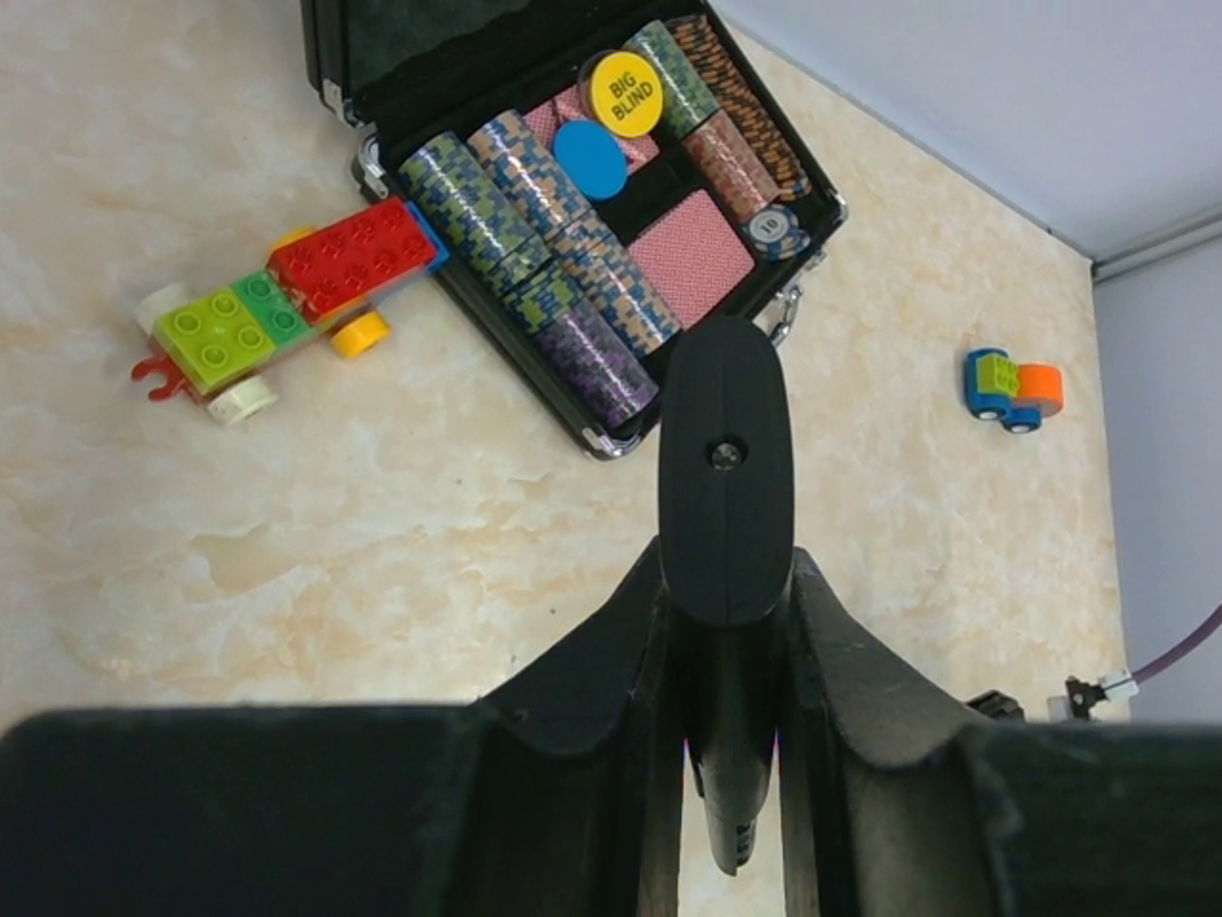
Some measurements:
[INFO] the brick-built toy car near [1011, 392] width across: 54 millimeters
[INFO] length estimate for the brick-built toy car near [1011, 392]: 95 millimeters
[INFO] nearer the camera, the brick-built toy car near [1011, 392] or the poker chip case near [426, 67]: The poker chip case
